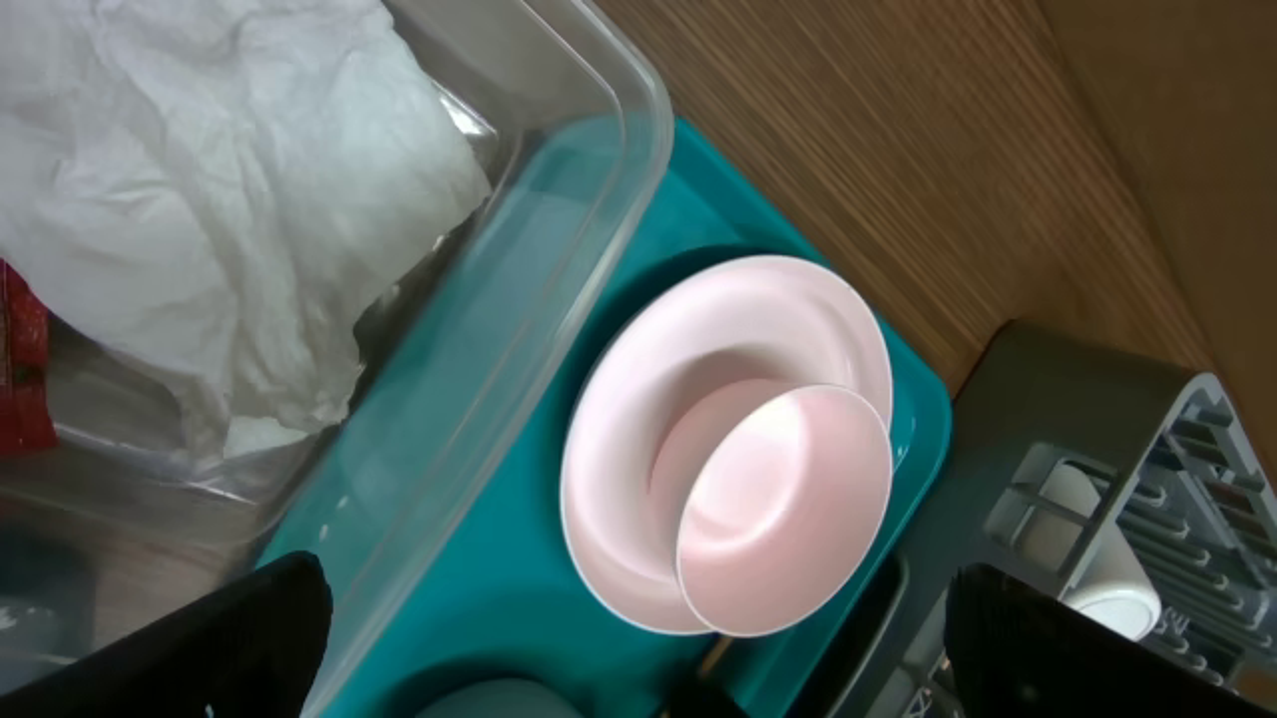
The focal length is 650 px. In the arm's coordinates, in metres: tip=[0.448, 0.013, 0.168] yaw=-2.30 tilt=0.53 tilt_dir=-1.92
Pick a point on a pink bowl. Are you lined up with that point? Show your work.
Pink bowl: at (787, 501)
Where the gripper would land: (500, 436)
Error right in the picture ≈ 0.179 m
Error up in the picture ≈ -0.106 m
Picture right, in the arm's axes = (cos(yaw), sin(yaw)) = (cos(-2.30), sin(-2.30)) = (-0.666, -0.746)
Picture up, in the arm's axes = (-sin(yaw), cos(yaw)) = (0.746, -0.666)
Move = error right × picture right + error up × picture up = 0.179 × (-0.666, -0.746) + (-0.106) × (0.746, -0.666) = (-0.198, -0.063) m
Goal = tip + move = (0.448, 0.013) + (-0.198, -0.063) = (0.250, -0.050) m
Distance to move = √((-0.198)² + (-0.063)²) = 0.208 m
Lined up (within 0.02 m)? 0.208 ≥ 0.02, so no
